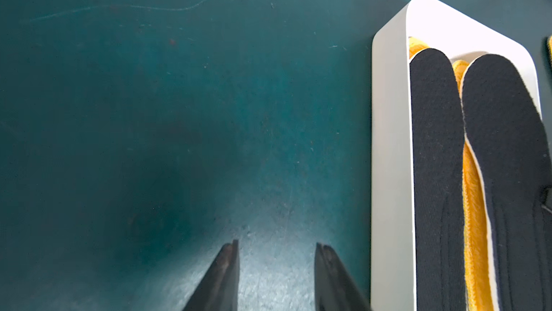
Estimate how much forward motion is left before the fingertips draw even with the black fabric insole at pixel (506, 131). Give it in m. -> That'd be 0.131m.
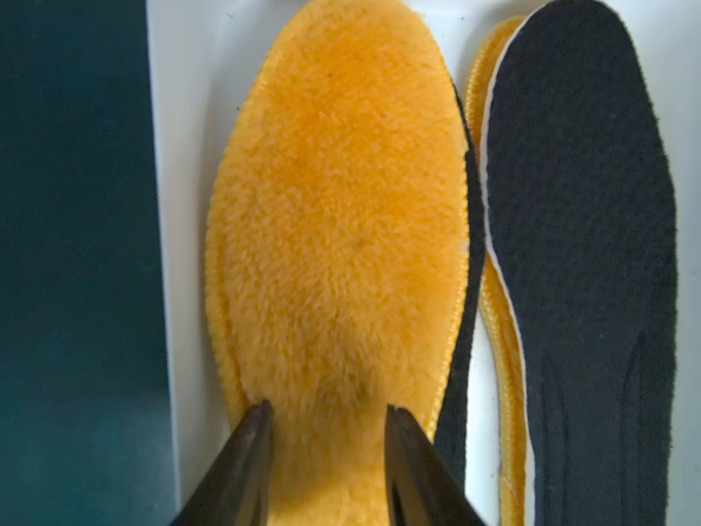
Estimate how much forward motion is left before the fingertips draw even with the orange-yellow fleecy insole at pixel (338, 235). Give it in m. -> That'd be 0.023m.
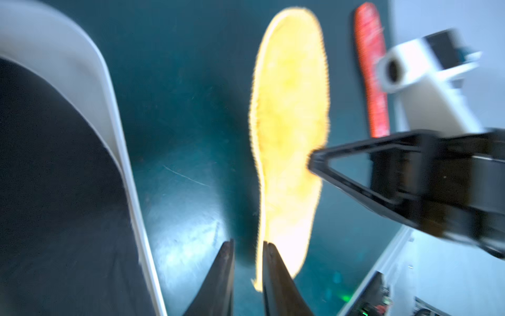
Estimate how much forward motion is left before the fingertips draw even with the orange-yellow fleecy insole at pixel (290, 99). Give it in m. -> That'd be 0.088m.
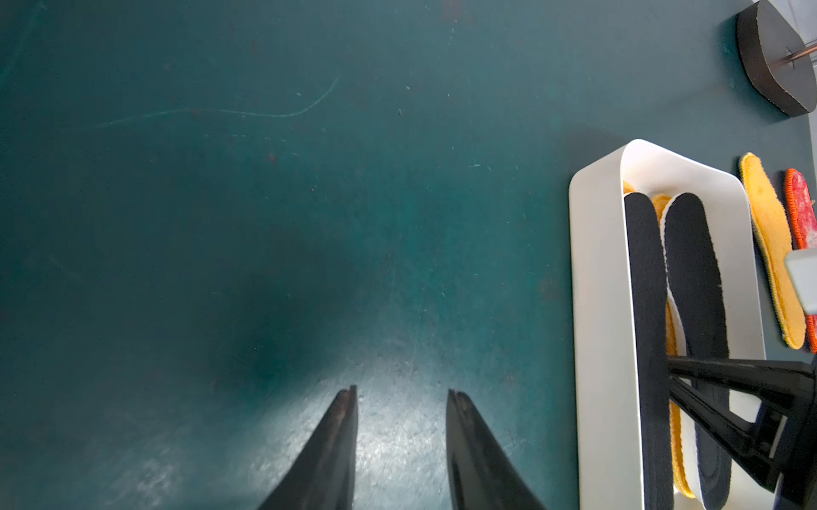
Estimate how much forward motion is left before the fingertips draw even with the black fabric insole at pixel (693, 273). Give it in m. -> That'd be 0.128m.
